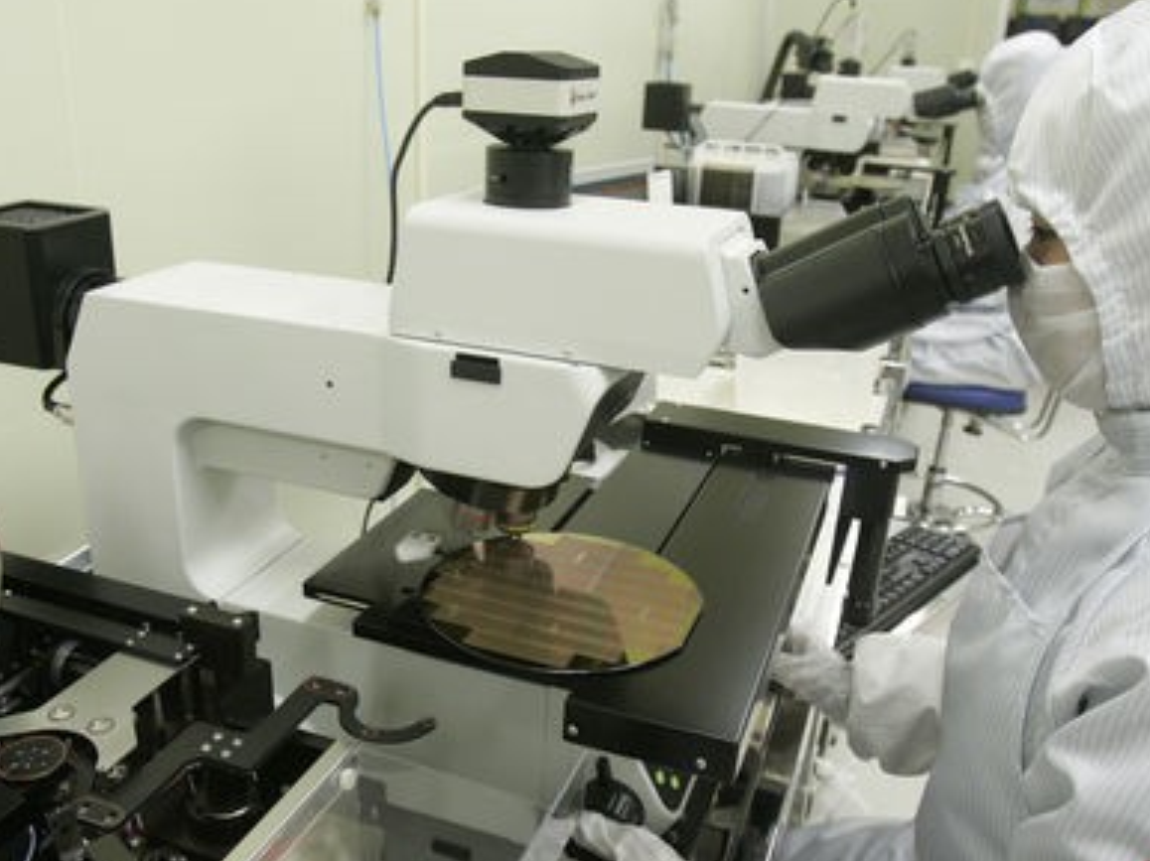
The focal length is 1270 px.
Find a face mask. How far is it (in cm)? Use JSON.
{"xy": [1062, 332], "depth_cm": 86.6}
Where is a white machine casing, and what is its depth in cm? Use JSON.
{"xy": [385, 370], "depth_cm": 88.6}
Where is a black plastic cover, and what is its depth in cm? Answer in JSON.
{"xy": [22, 278], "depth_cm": 96.8}
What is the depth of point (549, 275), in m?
0.820
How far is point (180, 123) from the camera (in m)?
1.378
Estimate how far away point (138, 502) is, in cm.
104.2
